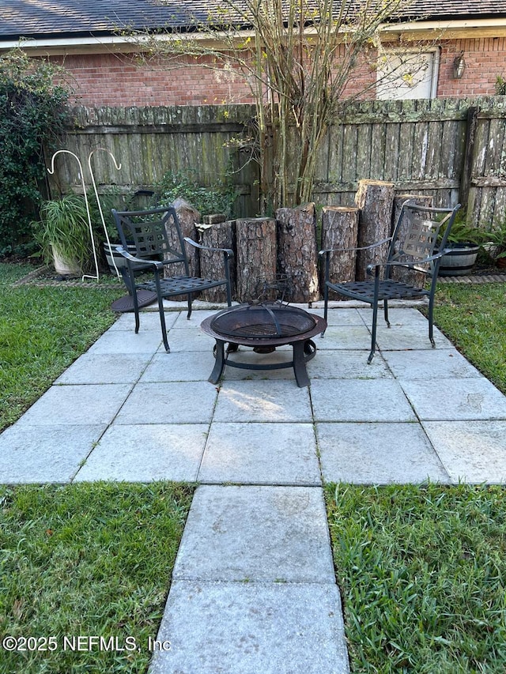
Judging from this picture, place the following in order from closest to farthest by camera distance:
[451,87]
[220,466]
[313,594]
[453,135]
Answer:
1. [313,594]
2. [220,466]
3. [453,135]
4. [451,87]

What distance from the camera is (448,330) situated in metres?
4.25

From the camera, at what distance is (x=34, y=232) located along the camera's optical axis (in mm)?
6969

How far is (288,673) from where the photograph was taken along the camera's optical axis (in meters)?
1.50

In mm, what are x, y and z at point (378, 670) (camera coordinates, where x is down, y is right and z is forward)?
(962, 361, 1502)

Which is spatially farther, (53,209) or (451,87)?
(451,87)

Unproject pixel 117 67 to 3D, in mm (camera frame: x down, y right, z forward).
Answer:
(-4679, -2353, 9039)

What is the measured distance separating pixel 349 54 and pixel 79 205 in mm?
3527

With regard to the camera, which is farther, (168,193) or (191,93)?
(191,93)

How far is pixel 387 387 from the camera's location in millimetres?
3303

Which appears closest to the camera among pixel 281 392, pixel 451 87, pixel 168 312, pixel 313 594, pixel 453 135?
pixel 313 594

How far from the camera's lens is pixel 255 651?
1.57 m

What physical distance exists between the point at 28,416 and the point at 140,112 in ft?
14.8

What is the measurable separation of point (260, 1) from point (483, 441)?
181 inches

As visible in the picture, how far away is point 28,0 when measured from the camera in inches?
416

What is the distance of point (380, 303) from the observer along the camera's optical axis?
504 cm

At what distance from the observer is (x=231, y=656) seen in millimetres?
1560

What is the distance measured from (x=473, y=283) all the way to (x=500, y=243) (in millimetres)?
814

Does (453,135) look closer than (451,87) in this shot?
Yes

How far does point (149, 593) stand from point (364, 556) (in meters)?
0.77

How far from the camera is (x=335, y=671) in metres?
1.51

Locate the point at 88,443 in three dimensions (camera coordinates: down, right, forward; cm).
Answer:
(56, -87, 275)

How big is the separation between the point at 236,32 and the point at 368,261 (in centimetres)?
352
